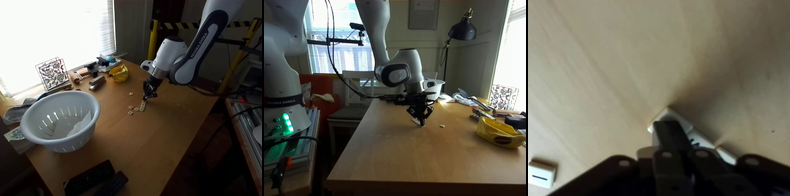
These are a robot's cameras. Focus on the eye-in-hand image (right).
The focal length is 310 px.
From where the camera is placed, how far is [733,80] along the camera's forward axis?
160 mm

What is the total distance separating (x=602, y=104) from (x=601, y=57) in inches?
1.15

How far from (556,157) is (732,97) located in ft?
0.377

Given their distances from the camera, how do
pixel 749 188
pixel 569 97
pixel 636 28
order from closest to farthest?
1. pixel 749 188
2. pixel 636 28
3. pixel 569 97

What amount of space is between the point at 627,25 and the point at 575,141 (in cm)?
8.2

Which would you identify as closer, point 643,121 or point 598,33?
point 598,33

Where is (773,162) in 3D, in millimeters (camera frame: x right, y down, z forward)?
(44, 26, 128)

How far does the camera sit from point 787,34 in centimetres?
14.8

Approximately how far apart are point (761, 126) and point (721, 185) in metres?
0.080

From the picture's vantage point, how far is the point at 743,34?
0.148 meters

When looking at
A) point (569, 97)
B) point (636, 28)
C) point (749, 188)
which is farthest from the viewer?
point (569, 97)

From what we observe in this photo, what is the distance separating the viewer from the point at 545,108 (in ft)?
0.568

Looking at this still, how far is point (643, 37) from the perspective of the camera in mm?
149

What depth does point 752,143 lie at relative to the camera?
181 millimetres

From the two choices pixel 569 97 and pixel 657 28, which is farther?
pixel 569 97

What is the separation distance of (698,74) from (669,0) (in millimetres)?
40

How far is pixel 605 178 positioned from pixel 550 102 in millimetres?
80

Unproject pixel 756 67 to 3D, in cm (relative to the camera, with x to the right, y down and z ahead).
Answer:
(4.6, -1.4, 15.6)

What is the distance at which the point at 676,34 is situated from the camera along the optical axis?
0.485 ft

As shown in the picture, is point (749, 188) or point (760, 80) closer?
point (749, 188)

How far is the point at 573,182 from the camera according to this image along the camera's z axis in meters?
0.104

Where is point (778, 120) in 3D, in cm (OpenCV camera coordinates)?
(6.2, 1.2, 17.2)

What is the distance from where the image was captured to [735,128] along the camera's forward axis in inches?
6.92
